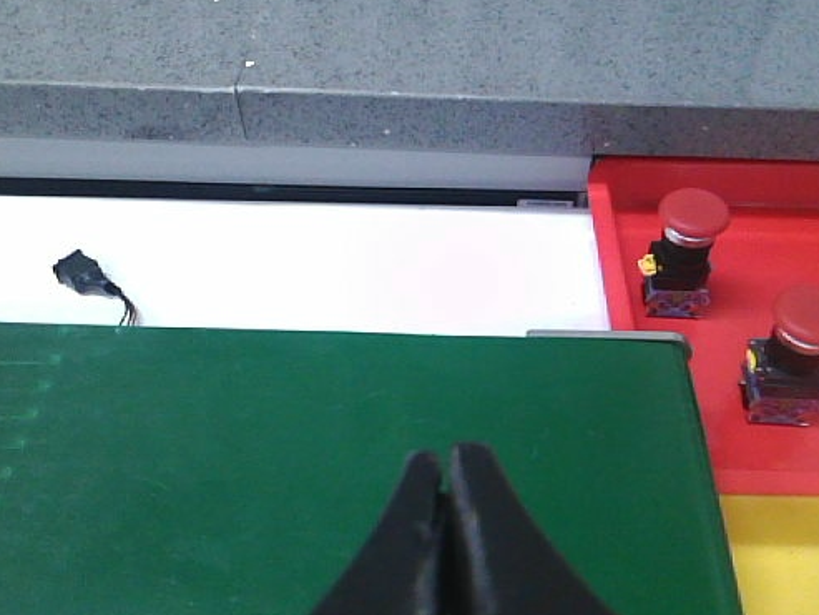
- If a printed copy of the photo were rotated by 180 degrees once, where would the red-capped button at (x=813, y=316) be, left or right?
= left
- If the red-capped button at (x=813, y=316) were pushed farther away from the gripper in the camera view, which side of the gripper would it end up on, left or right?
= right
